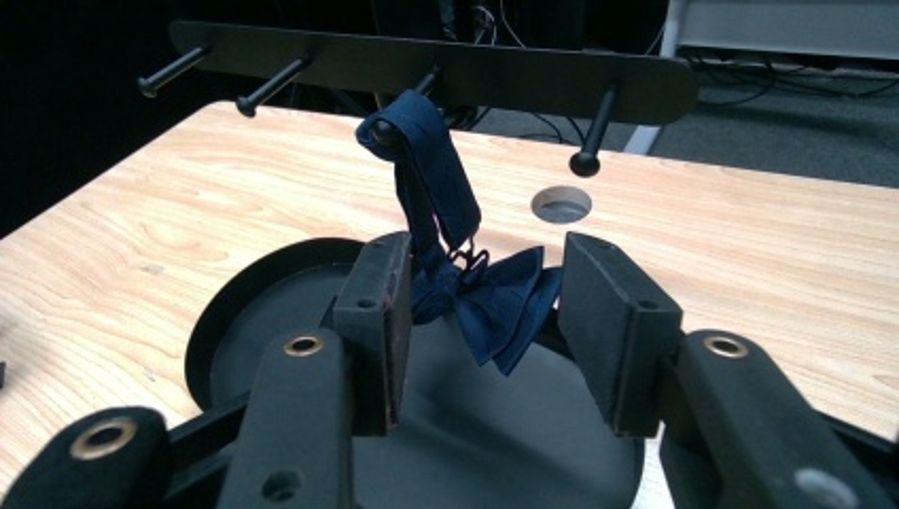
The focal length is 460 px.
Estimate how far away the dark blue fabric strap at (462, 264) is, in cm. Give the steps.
Real span ≈ 10.5 cm
Opposite edges: (359, 129), (526, 346)
Apparent span = √((526 - 359)² + (346 - 129)²) = 274 px
Distance = focal length · real span / apparent span = 460 · 10.5 / 274 = 17.6 cm
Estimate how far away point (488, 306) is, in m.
0.199
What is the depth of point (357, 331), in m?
0.074
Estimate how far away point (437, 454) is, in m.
0.254
